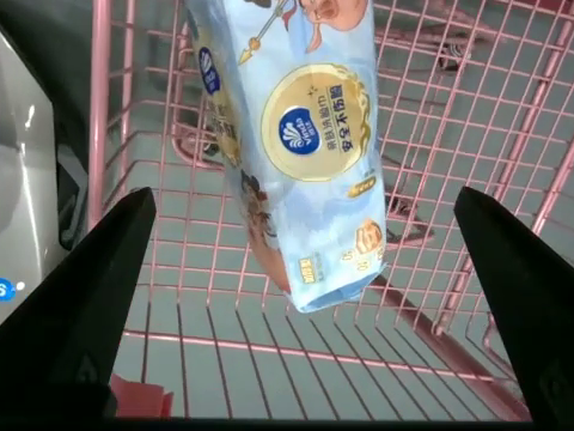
1. distance camera the spot at pixel x=298, y=178
No need to be exact.
Roughly 0.20 m.
2. How far from the camera would you say the spot at pixel x=249, y=74 is? No need to be exact.
Roughly 0.18 m.
3. What's the distance to the spot at pixel x=329, y=234 from the camera position? No need to be exact.
Roughly 0.21 m.
4. 0.12 m — is the spot at pixel x=353, y=284 closer than that to the camera?
No.
5. The spot at pixel x=469, y=375 and the spot at pixel x=264, y=168: which is further from the camera?
The spot at pixel x=469, y=375.
6. How far are the spot at pixel x=329, y=234 and the spot at pixel x=298, y=178 from each other? No need to be exact.
Roughly 0.04 m.
7. Depth to the spot at pixel x=337, y=190, please. No need to be exact.
Roughly 0.20 m.
8. what is distance between the spot at pixel x=264, y=168 and the spot at pixel x=353, y=284
No need to be exact.
Roughly 0.09 m.
